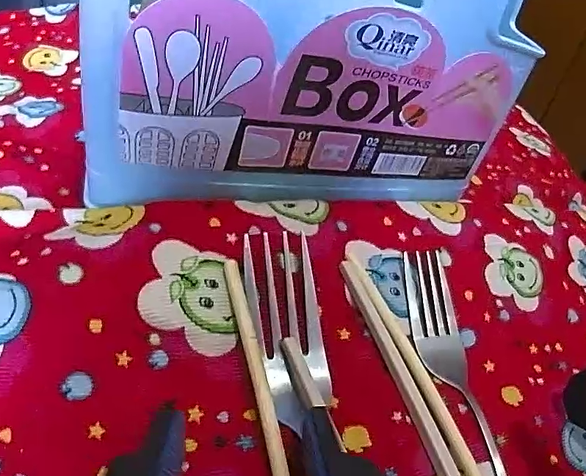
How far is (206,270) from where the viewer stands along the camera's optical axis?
0.488 feet

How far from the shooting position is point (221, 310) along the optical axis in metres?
0.143

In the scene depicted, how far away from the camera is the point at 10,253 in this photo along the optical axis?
14.1cm

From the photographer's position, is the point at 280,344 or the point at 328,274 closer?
the point at 280,344

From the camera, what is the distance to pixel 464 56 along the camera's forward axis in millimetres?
159

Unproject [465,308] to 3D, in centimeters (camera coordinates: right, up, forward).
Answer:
(7.4, -2.8, 18.1)

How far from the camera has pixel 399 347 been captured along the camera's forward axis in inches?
5.87

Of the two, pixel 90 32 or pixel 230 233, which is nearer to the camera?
pixel 90 32

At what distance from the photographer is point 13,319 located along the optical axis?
117 millimetres

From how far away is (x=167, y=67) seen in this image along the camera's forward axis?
0.136 meters

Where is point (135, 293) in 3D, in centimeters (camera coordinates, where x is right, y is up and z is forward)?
(-4.9, -1.7, 13.6)

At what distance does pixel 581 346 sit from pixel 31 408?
0.755ft

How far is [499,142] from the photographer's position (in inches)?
13.02

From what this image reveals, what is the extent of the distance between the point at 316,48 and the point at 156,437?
0.125 meters

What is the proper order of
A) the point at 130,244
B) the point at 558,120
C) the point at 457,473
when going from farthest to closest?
the point at 558,120, the point at 130,244, the point at 457,473

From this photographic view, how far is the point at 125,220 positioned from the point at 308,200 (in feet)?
0.242

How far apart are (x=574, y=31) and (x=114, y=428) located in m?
1.177

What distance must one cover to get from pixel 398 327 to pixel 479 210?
98 mm

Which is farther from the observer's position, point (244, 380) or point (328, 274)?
point (328, 274)

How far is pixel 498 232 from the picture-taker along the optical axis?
0.211 m

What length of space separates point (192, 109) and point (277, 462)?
11.7 cm

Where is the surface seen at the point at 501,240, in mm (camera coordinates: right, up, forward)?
(103, 1, 208)

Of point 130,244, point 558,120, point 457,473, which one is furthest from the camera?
point 558,120
